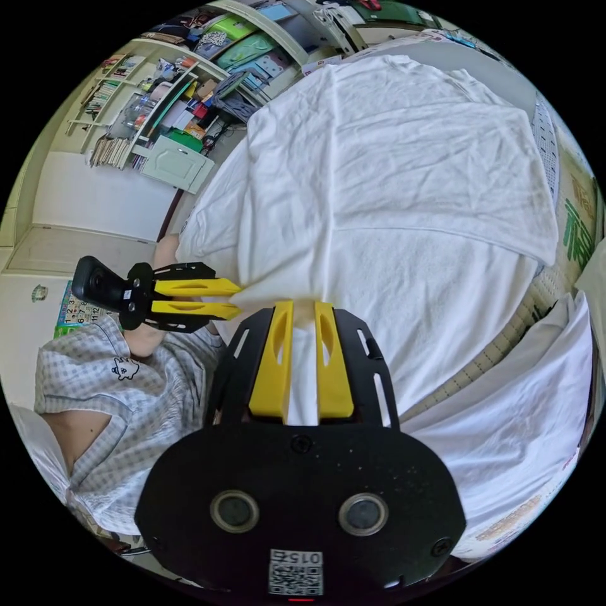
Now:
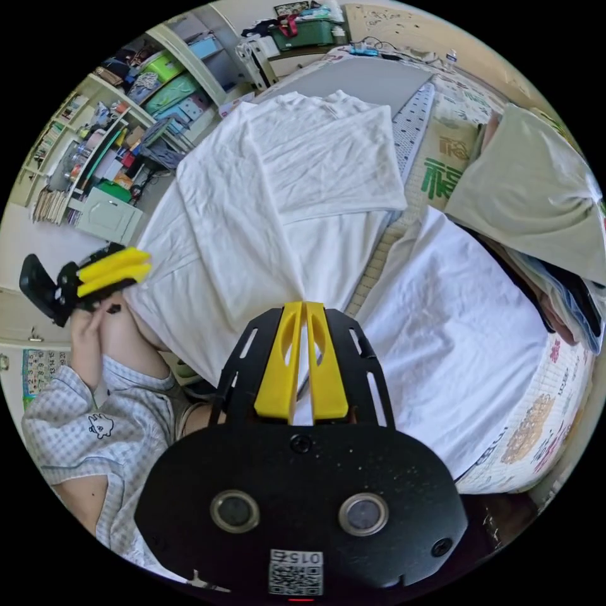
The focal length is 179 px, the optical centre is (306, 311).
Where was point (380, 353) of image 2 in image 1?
[466, 445]
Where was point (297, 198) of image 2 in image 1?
[435, 192]
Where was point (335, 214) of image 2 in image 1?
[487, 241]
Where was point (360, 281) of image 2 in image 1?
[484, 349]
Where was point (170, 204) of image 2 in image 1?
[243, 156]
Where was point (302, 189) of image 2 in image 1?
[443, 181]
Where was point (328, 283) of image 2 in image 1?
[452, 342]
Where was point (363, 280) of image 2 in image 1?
[488, 349]
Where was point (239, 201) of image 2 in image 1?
[344, 169]
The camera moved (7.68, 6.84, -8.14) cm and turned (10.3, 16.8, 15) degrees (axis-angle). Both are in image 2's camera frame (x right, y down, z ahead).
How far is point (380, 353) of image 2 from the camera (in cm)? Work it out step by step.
In image 1: (466, 445)
Lens distortion: too large to triangulate
Depth: about 22.1 cm
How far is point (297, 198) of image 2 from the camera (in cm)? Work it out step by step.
In image 1: (435, 192)
Lens distortion: too large to triangulate
Depth: about 28.0 cm
